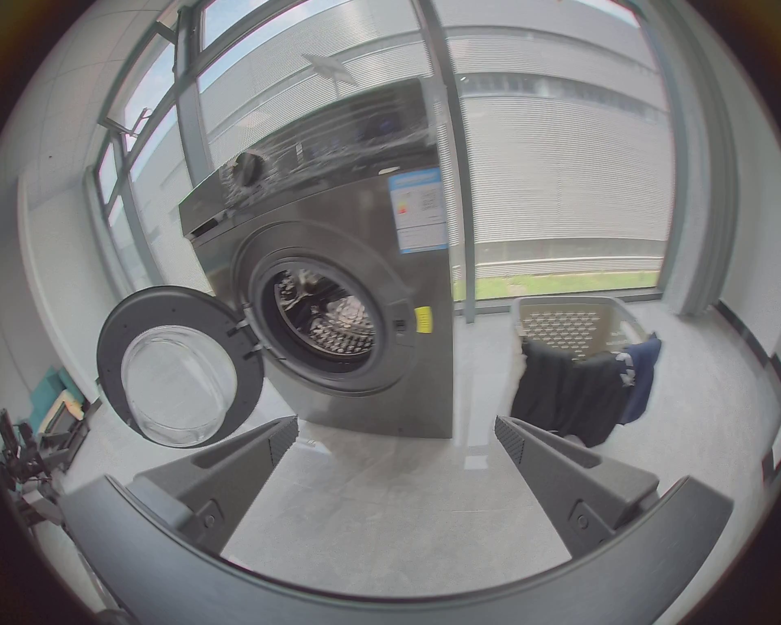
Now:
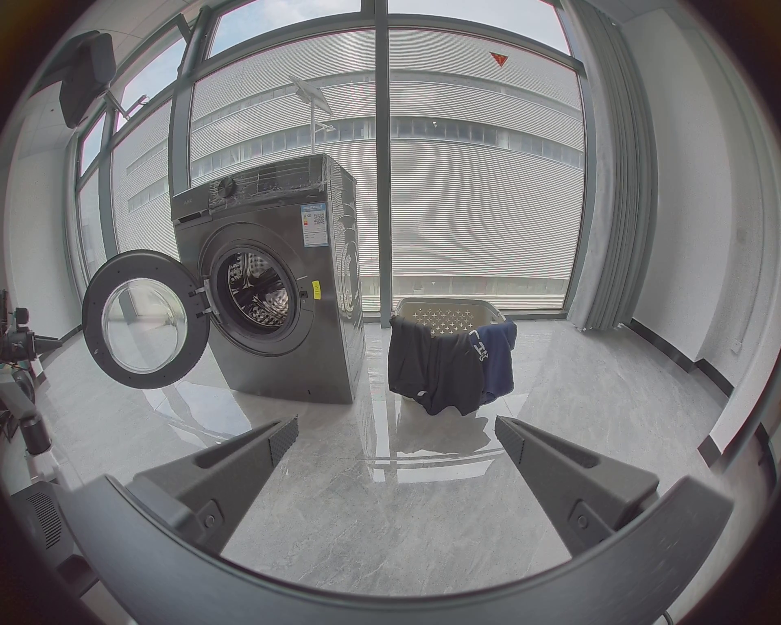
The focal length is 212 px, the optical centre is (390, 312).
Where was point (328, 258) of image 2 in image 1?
[444, 266]
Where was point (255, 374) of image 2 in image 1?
[332, 411]
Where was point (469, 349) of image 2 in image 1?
[616, 379]
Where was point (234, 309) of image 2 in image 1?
[293, 340]
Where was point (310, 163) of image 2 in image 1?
[400, 95]
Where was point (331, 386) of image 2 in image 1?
[432, 423]
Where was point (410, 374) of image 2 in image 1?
[541, 414]
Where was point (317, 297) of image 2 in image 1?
[426, 329]
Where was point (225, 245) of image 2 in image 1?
[265, 260]
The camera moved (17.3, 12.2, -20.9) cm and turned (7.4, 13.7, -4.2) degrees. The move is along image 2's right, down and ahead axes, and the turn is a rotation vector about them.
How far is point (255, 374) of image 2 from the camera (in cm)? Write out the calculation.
In image 1: (332, 411)
Lens distortion: too large to triangulate
Depth ≈ 73.1 cm
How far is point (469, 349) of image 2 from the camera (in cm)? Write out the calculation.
In image 1: (616, 379)
Lens distortion: too large to triangulate
Depth ≈ 61.2 cm
